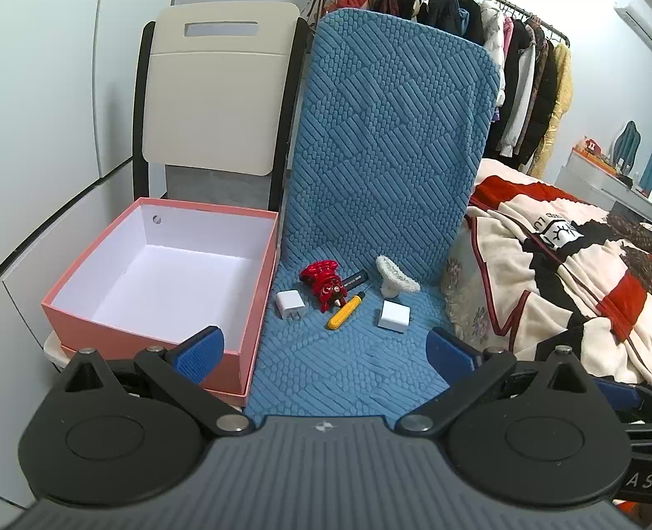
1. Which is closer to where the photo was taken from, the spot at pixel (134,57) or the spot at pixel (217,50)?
the spot at pixel (217,50)
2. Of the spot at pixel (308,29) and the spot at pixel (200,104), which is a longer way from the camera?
the spot at pixel (200,104)
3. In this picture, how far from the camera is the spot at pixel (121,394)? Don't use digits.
six centimetres
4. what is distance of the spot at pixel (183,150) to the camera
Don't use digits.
fifty-eight centimetres
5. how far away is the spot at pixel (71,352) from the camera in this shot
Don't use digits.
thirty-six centimetres
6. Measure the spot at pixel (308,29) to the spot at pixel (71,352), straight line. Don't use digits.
sixty-eight centimetres
